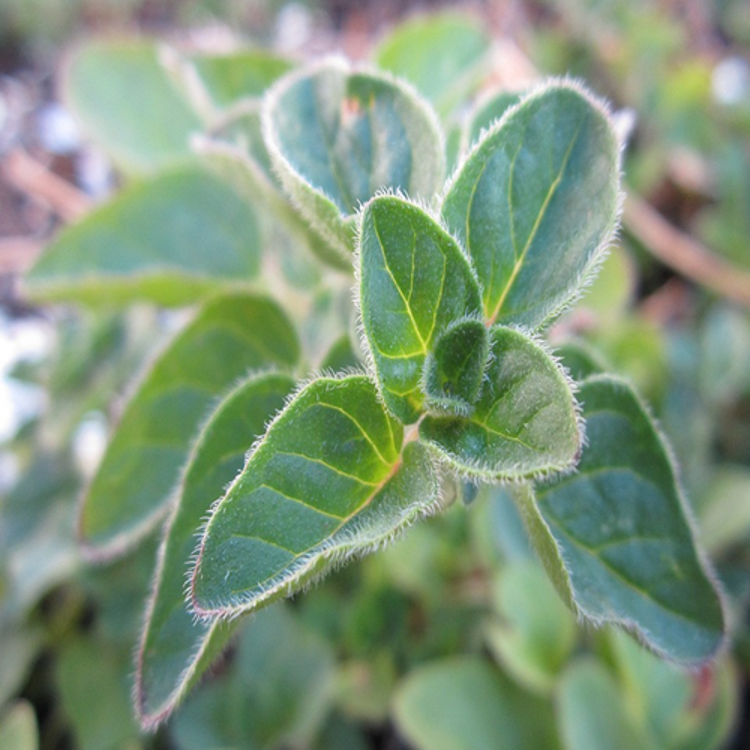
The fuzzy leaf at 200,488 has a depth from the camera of 6.4 cm.
